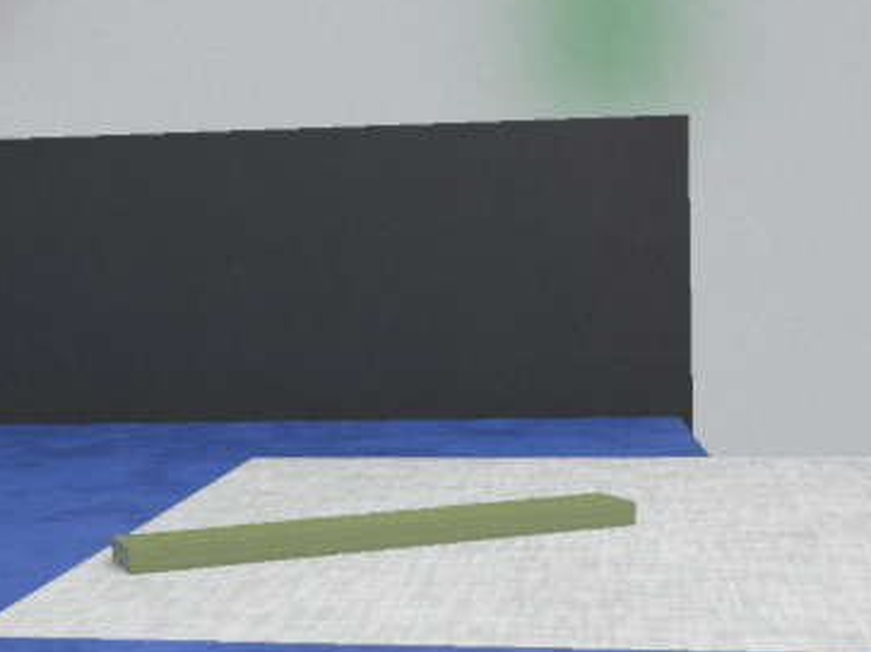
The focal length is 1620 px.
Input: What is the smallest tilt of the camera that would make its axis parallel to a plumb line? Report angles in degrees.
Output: 87
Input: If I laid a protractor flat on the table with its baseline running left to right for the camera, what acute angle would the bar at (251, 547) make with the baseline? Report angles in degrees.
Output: 24
